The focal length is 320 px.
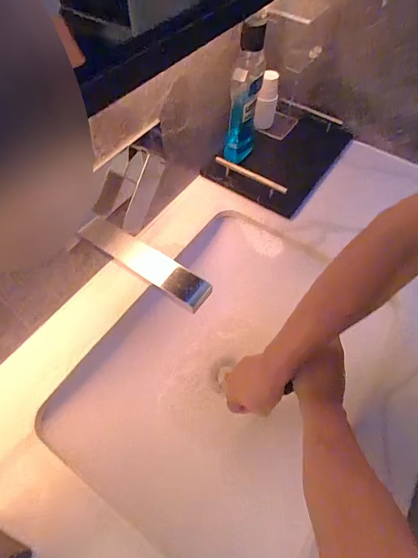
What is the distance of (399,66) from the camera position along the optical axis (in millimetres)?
578

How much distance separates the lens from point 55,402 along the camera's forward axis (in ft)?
1.413

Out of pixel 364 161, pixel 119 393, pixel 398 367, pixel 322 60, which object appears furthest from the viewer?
pixel 364 161

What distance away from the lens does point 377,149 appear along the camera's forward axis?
2.307 ft

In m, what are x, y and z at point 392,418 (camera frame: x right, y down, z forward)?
(0.240, 0.183, 0.420)

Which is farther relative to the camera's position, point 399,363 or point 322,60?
point 322,60

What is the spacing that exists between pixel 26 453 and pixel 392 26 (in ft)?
2.793

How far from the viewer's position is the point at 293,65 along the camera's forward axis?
0.607 meters

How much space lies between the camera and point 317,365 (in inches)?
14.45

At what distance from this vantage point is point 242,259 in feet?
2.047

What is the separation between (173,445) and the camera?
0.481m

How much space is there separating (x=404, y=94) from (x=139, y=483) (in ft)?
2.597

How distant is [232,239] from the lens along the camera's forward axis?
61.9cm

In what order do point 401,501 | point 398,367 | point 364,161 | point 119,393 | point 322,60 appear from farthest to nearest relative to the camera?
point 364,161, point 322,60, point 119,393, point 398,367, point 401,501

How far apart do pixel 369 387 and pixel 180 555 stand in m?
0.311

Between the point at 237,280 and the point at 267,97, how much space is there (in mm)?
379

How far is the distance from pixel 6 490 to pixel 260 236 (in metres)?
0.521

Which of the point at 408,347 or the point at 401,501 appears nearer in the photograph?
the point at 401,501

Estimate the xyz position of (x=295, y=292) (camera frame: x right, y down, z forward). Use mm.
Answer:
(164, 25, 606)

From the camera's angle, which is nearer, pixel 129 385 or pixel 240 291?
pixel 129 385

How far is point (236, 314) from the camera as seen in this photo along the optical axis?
2.036 ft

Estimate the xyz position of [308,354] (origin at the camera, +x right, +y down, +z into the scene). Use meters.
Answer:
(0.116, 0.089, 0.375)

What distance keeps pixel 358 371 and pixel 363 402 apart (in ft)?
0.136
